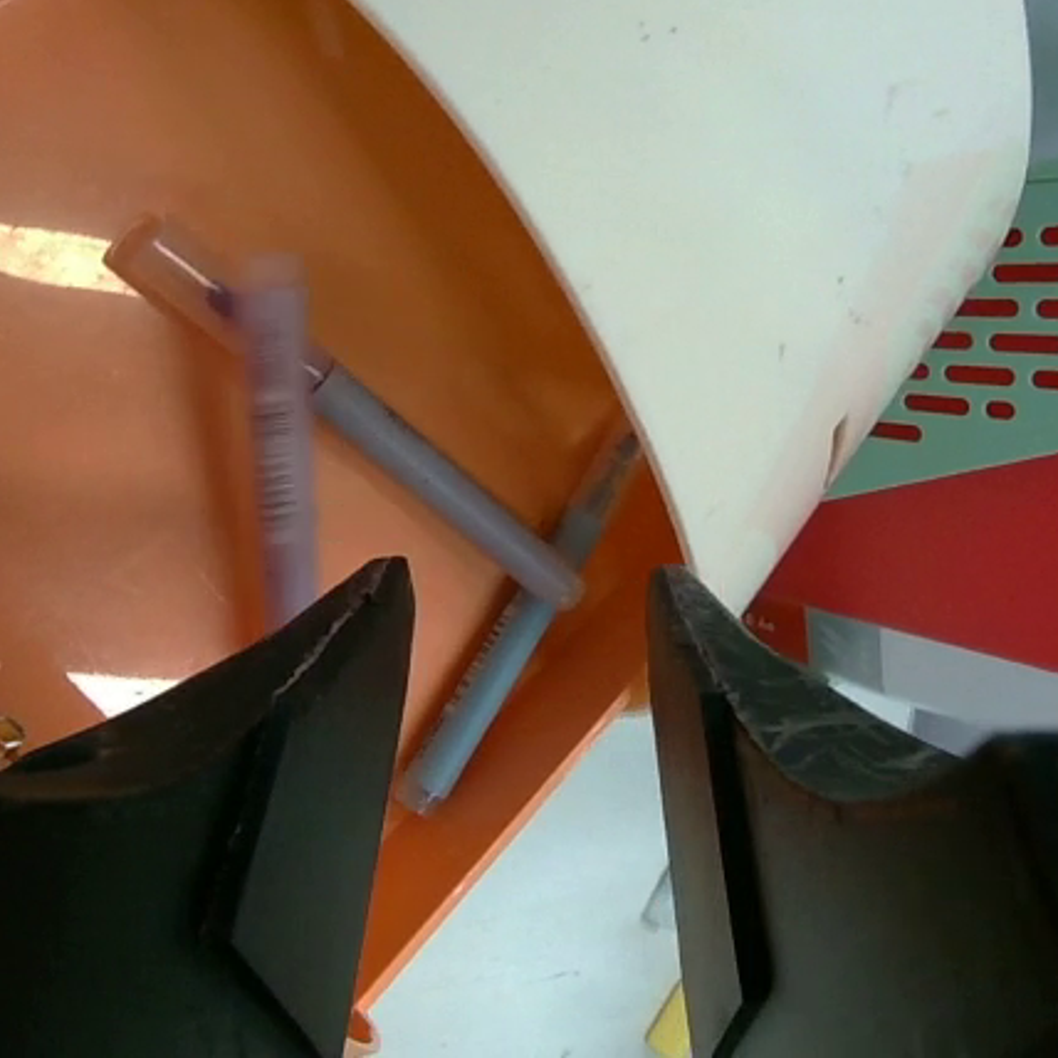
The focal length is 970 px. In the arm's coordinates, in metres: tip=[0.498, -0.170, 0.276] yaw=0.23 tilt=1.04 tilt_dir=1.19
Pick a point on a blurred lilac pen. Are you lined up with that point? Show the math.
Blurred lilac pen: at (278, 453)
Where the gripper would land, going straight down: (323, 537)
Offset right in the picture ≈ -0.012 m
Offset up in the picture ≈ 0.017 m
Picture right, in the arm's axes = (cos(yaw), sin(yaw)) = (cos(0.23), sin(0.23)) = (0.974, 0.228)
Picture up, in the arm's axes = (-sin(yaw), cos(yaw)) = (-0.228, 0.974)
Move = offset right × picture right + offset up × picture up = -0.012 × (0.974, 0.228) + 0.017 × (-0.228, 0.974) = (-0.016, 0.014) m
New position = tip + move = (0.498, -0.170) + (-0.016, 0.014) = (0.482, -0.156) m
Distance to move = √((-0.016)² + 0.014²) = 0.021 m
Lined up (within 0.02 m)? 0.021 ≥ 0.02, so no
